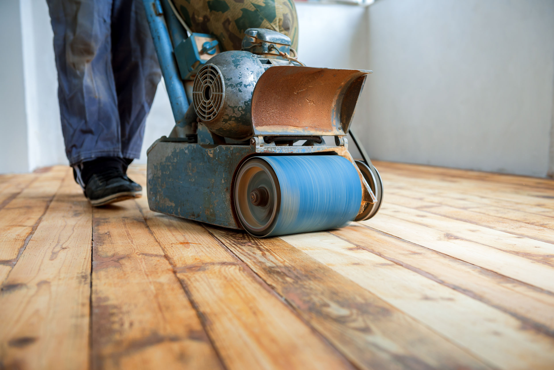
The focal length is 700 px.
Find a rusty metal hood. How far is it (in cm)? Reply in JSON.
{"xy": [306, 101], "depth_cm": 125.9}
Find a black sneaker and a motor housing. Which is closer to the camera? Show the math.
Black sneaker: at (107, 181), depth ≈ 154.4 cm
Motor housing: at (227, 92), depth ≈ 119.4 cm
Depths: 119.4 < 154.4
Closer: motor housing
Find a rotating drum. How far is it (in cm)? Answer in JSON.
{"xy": [296, 194], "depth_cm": 115.5}
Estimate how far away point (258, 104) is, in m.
1.20
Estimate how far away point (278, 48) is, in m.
1.27
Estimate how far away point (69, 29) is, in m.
1.53
